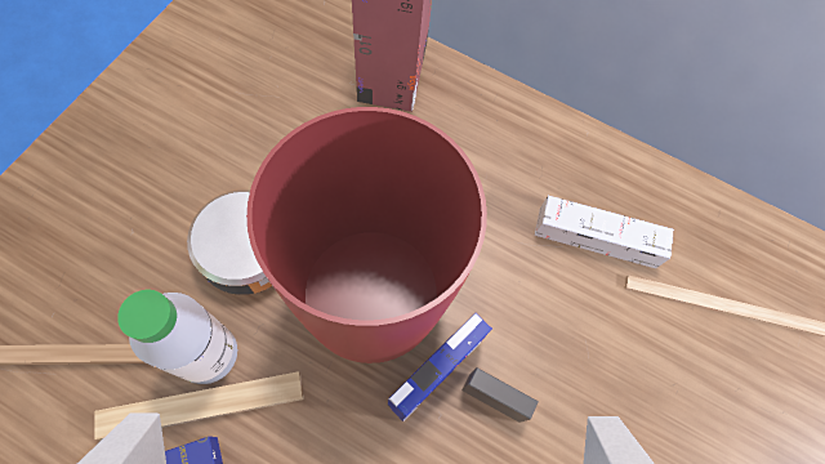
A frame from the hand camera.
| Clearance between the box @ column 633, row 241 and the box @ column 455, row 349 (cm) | 10.8 |
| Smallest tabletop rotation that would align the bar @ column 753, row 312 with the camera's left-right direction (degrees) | 13 |
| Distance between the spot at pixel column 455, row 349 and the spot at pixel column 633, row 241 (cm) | 19.0 |
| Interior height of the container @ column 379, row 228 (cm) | 17.6 |
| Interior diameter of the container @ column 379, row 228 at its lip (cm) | 12.9 |
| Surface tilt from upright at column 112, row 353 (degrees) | 90 |
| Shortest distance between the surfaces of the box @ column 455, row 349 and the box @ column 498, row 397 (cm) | 1.1 |
